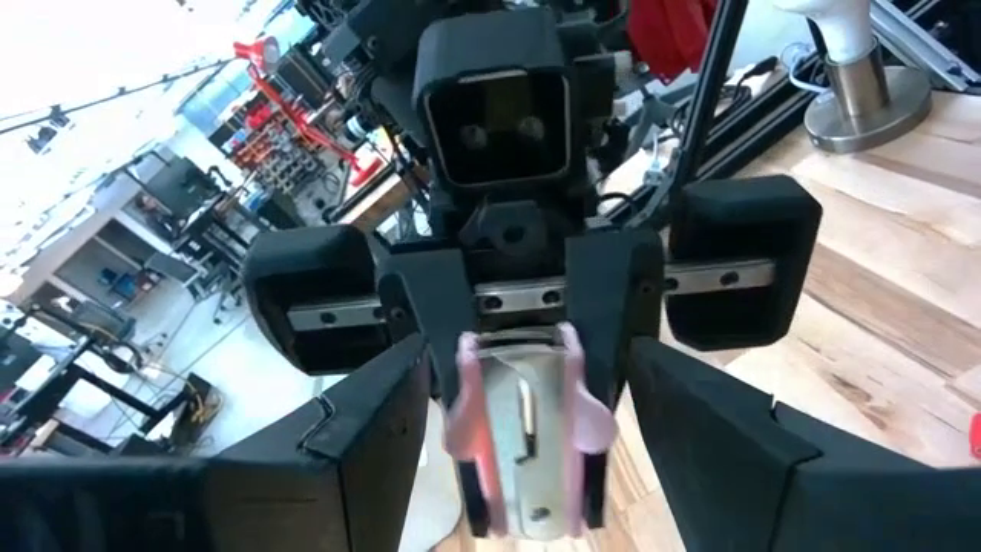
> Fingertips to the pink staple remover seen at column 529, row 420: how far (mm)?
It measures 18 millimetres.
